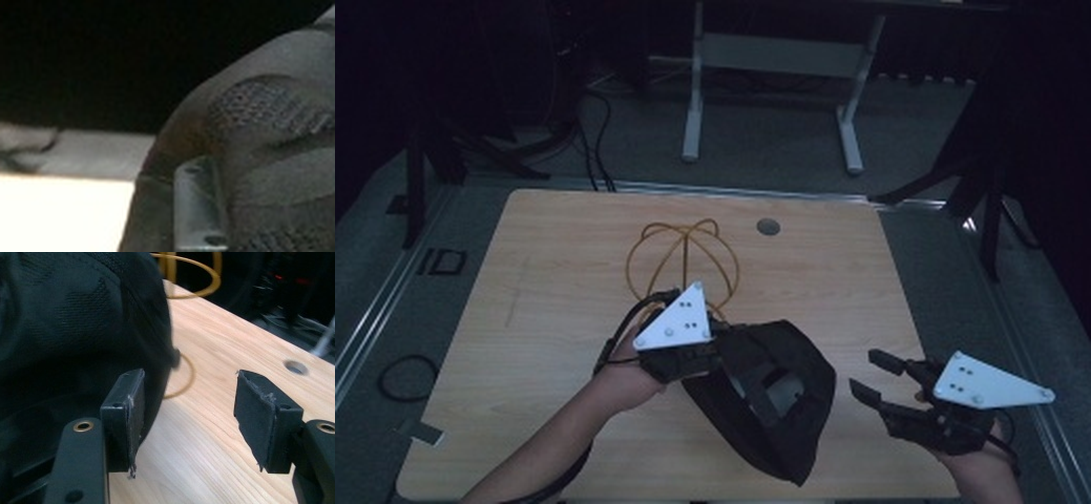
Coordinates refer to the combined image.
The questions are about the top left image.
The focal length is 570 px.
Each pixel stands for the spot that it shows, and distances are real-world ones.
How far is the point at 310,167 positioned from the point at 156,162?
0.148 feet

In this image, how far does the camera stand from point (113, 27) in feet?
4.69

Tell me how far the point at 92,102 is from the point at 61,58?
14.8cm

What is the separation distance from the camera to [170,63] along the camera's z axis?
1.43m

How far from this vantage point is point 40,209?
1.739 feet

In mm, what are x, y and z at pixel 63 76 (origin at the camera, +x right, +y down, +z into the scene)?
(-282, -131, 1565)

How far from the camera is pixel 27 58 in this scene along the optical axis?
155.5 centimetres

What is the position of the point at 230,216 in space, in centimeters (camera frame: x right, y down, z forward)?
(1.0, 1.4, 8.6)

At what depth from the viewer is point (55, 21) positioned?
1.47 meters

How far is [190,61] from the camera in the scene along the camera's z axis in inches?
55.21

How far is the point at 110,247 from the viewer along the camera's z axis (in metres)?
0.47

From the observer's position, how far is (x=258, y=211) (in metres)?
0.08

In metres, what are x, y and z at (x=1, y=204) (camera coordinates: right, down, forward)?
(-0.162, 0.076, 0.547)

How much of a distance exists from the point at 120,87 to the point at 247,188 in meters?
1.45

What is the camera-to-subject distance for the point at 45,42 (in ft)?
4.96

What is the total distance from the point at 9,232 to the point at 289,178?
0.46m
